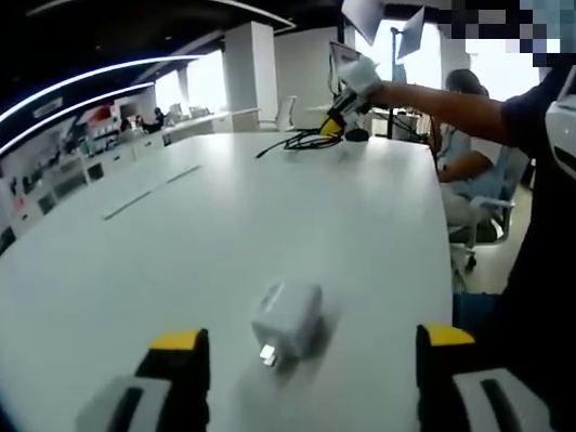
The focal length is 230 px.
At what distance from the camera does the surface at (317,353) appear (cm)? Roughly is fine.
That's 14cm.

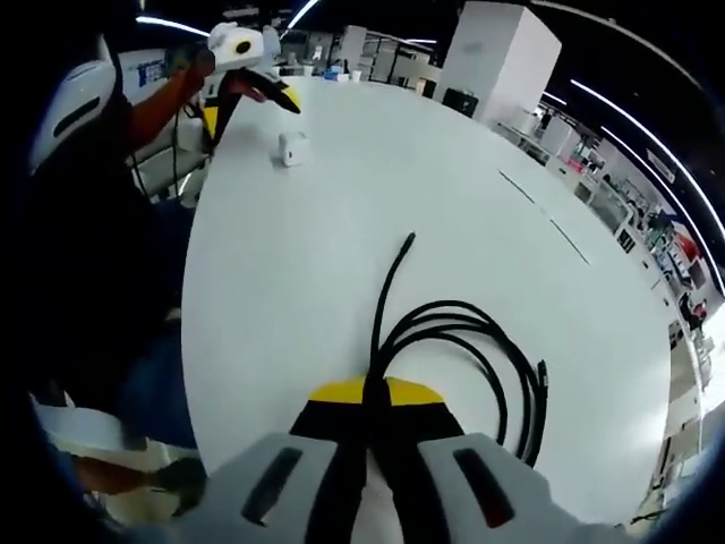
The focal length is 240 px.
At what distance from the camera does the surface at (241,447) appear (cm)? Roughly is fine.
That's 9cm.

